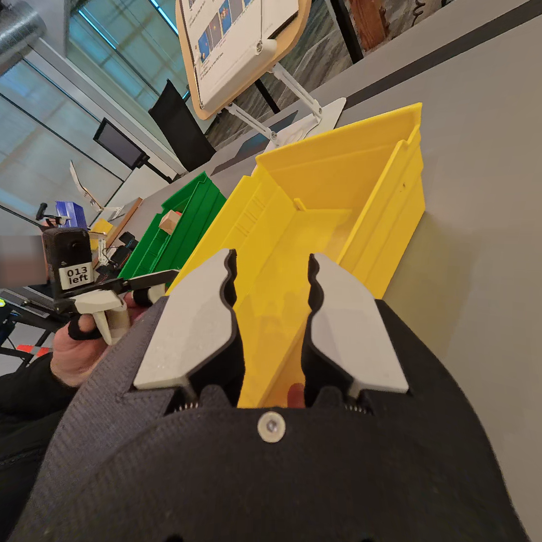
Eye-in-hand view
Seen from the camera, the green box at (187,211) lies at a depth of 45.0 centimetres.
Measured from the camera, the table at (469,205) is 20.8 centimetres away.
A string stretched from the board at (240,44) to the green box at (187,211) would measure 28.9 centimetres.
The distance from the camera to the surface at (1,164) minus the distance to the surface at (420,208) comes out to 341.3 centimetres.
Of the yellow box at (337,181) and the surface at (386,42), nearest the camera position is the yellow box at (337,181).
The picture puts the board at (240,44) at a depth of 37.4 centimetres.
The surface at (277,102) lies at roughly 324.8 centimetres from the camera.
